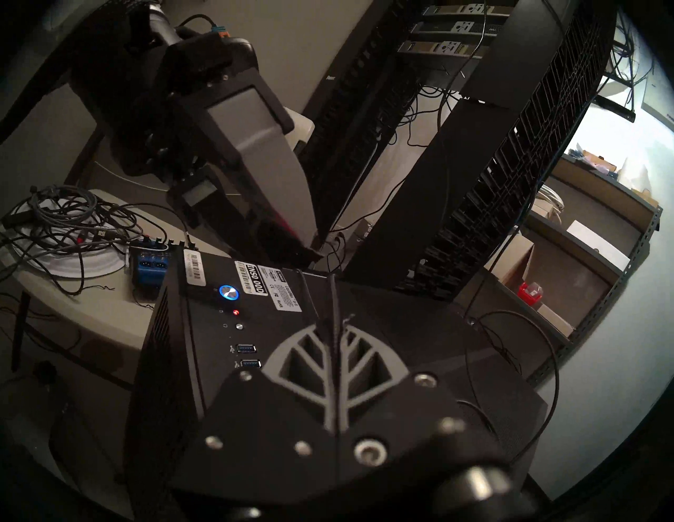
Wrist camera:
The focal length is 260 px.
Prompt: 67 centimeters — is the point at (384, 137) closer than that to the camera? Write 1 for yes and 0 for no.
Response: 0

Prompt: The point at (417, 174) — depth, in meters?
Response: 0.524

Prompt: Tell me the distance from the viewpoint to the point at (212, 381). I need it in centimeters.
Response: 14.4

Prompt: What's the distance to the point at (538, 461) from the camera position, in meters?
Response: 1.034

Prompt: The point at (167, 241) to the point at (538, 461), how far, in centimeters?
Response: 195.1

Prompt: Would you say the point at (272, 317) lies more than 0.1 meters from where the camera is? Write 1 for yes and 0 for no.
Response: 1

